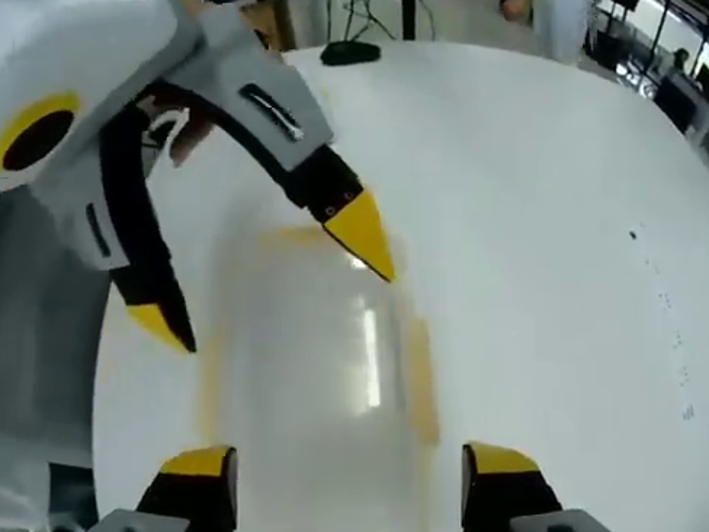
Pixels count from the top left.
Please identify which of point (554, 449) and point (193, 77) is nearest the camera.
point (193, 77)
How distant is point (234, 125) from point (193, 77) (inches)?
0.9 inches
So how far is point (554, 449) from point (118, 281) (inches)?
11.7 inches
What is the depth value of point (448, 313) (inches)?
8.6 inches
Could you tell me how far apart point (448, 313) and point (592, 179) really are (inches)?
11.0 inches
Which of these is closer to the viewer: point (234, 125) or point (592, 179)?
point (234, 125)
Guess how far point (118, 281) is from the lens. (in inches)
4.8 inches
